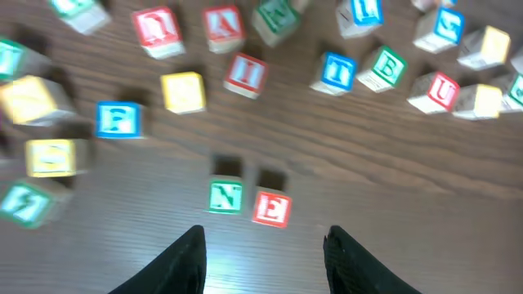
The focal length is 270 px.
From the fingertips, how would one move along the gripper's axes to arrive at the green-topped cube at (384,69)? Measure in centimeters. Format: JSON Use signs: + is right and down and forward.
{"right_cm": 11.9, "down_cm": -2.7, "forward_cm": 19.7}
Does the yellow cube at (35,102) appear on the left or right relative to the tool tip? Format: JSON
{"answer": "left"}
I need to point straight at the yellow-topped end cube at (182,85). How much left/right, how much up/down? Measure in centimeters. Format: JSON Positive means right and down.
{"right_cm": -6.9, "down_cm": -2.0}
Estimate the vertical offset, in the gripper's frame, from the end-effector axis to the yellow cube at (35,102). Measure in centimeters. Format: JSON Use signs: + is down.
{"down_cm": -1.2}
